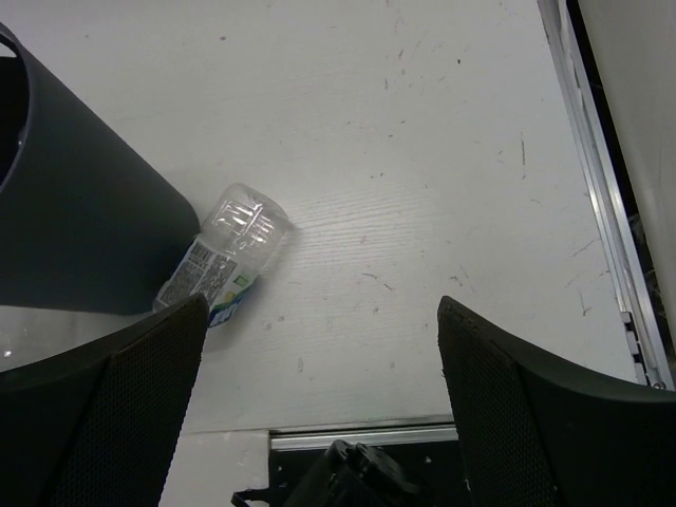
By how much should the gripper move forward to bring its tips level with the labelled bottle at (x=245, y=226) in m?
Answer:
0.197
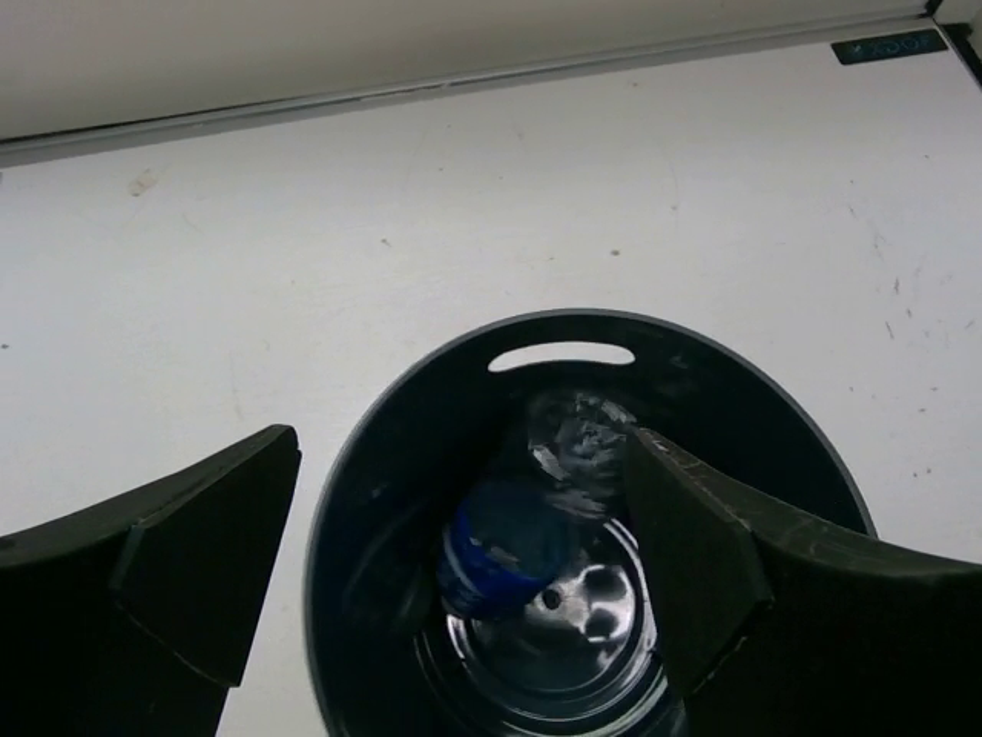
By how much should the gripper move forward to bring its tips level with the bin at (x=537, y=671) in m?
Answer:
0.017
